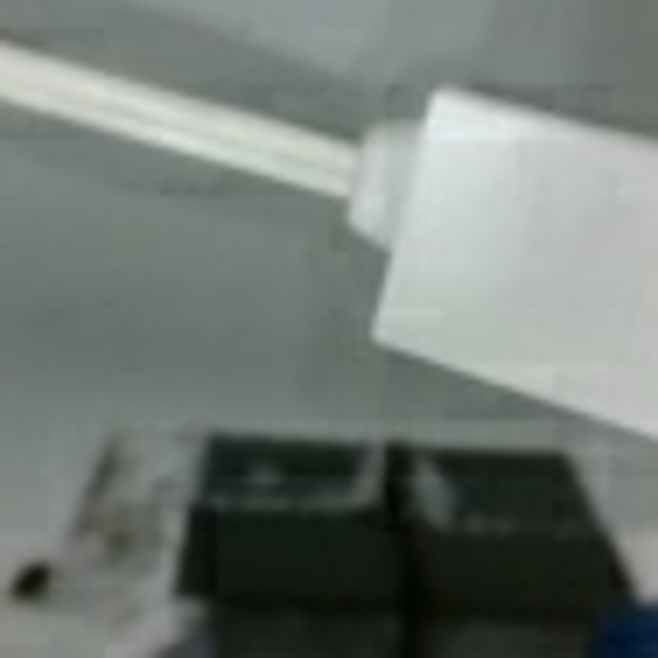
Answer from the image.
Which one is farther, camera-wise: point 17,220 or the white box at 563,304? point 17,220
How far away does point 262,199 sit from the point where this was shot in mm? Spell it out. one hundred forty-two millimetres
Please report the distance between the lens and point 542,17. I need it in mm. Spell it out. one hundred twenty-eight millimetres
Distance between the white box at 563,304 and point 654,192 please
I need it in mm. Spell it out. fifteen millimetres
